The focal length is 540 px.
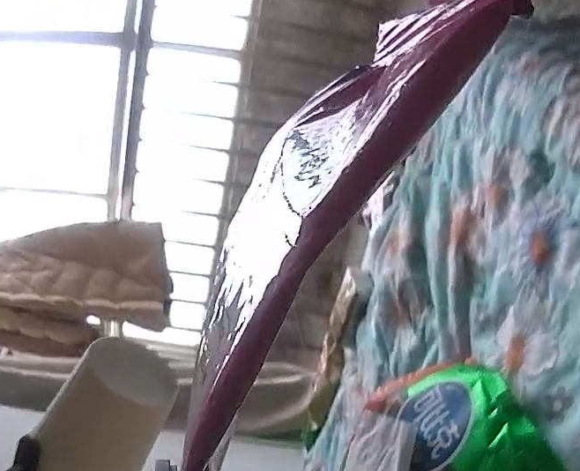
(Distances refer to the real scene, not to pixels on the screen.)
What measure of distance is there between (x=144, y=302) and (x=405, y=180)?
1.65 meters

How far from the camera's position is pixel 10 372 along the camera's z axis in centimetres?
146.2

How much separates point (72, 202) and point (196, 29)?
39.72 inches

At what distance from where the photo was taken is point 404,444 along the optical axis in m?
0.26

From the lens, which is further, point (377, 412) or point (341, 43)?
point (341, 43)

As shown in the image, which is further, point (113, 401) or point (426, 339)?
point (426, 339)

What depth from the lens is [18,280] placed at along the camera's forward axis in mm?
1932

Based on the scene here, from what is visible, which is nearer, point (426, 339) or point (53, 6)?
point (426, 339)

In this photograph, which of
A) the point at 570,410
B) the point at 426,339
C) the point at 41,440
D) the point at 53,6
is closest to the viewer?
the point at 570,410

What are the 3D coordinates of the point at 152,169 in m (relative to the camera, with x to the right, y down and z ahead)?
(-0.597, -0.303, 2.360)

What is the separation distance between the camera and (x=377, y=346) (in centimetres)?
47.0

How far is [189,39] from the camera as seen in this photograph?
2.19 m

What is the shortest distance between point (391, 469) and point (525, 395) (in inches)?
3.14

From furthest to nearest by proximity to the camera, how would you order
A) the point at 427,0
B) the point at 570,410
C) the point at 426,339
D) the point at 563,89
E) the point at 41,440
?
1. the point at 427,0
2. the point at 426,339
3. the point at 563,89
4. the point at 41,440
5. the point at 570,410

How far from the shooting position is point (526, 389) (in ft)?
0.83

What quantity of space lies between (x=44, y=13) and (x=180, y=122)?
0.84 m

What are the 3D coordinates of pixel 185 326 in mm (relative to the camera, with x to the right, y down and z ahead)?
(-514, 448, 2616)

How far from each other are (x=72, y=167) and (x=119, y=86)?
17.77 inches

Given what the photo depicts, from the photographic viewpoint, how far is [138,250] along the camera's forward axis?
208.9 cm

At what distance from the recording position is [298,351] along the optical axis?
99.76 inches

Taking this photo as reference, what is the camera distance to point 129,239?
2.09m

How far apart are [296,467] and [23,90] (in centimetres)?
204.2

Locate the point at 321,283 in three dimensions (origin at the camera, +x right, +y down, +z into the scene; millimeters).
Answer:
(152, 228, 2623)
